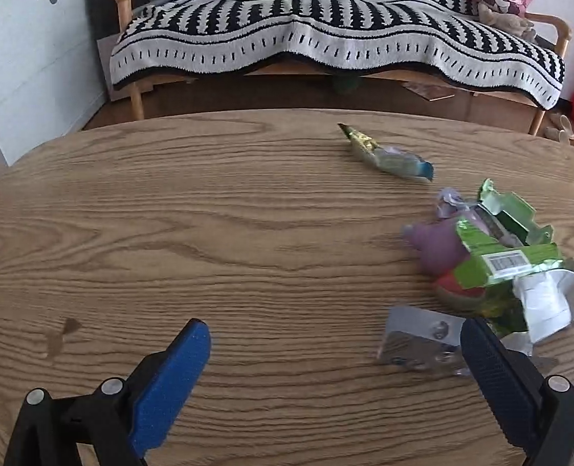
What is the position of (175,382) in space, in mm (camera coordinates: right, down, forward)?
(-36, 45, 85)

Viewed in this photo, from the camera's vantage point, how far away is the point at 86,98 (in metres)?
1.238

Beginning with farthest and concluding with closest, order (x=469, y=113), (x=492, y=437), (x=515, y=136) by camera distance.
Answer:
(x=469, y=113)
(x=515, y=136)
(x=492, y=437)

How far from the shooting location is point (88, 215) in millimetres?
254

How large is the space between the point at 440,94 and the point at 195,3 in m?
1.279

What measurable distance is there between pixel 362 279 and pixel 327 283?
0.081 ft

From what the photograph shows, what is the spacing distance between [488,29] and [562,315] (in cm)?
112.1

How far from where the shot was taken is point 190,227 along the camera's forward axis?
240mm

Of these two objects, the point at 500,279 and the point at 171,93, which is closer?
the point at 500,279

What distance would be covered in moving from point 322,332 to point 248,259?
74mm

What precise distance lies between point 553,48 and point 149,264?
1.464 meters

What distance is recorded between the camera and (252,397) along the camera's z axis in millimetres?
155

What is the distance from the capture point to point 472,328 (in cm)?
9.4

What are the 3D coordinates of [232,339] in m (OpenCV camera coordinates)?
(-0.034, 0.063, 0.180)

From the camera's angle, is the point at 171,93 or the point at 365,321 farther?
the point at 171,93

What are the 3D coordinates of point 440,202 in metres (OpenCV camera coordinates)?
(0.122, -0.024, 0.230)

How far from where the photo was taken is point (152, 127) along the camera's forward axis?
34.8 centimetres

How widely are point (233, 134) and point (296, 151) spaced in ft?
0.251

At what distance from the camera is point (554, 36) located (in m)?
0.762

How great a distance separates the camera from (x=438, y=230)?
0.195 metres

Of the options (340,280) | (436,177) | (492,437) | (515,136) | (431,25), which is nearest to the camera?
(492,437)

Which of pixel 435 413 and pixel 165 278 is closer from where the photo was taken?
pixel 435 413

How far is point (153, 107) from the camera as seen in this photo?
1.325 metres
